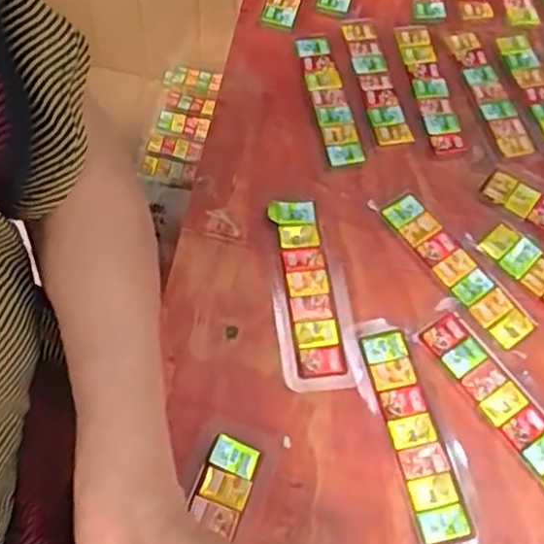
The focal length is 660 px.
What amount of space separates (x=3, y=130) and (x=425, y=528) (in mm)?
289

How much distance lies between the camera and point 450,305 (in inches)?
16.48

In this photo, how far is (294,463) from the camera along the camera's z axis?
0.377 m

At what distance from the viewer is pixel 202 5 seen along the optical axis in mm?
828

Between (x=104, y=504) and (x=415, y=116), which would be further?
(x=415, y=116)

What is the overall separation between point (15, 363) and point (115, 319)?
0.165 ft

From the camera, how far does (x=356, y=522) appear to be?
0.362m

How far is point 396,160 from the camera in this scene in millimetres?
474

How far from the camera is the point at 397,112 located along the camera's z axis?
48.6cm

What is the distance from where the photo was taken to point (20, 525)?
35.0cm

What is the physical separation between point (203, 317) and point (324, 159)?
0.145m

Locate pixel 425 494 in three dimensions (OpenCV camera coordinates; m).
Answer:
(0.084, 0.122, 0.366)

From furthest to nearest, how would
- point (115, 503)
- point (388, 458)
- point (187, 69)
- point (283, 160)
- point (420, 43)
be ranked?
point (187, 69) > point (420, 43) > point (283, 160) > point (388, 458) > point (115, 503)

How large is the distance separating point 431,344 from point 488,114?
0.191m

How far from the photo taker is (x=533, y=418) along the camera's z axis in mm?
388

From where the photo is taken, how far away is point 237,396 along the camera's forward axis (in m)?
0.394

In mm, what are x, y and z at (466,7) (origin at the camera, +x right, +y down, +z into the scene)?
(158, -214, 540)

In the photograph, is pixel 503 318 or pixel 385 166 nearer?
pixel 503 318

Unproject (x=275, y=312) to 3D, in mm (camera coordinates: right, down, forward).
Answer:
(2, 25, 413)

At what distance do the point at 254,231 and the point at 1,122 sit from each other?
200 millimetres

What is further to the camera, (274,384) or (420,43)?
(420,43)

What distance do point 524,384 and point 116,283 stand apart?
246 mm

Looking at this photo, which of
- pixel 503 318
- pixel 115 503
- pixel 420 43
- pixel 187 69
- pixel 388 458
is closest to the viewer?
pixel 115 503
